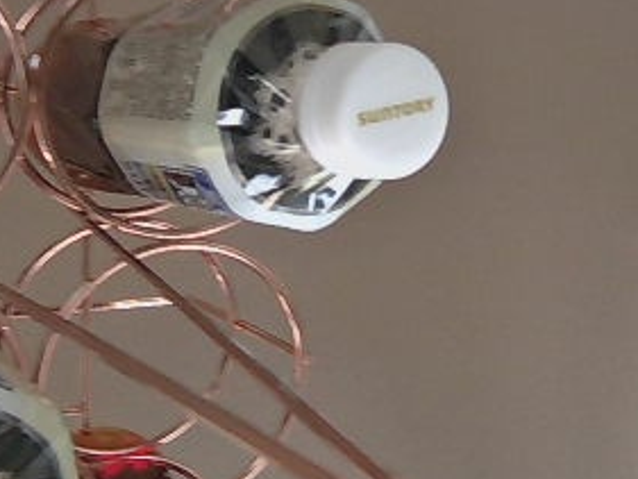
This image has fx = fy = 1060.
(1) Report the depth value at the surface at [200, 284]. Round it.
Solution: It's about 59 centimetres away.
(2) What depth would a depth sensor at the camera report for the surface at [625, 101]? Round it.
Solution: Roughly 67 centimetres from the viewpoint.
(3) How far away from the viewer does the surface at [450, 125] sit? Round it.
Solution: 63 centimetres, roughly.
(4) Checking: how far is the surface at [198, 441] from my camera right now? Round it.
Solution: Depth: 60 centimetres.
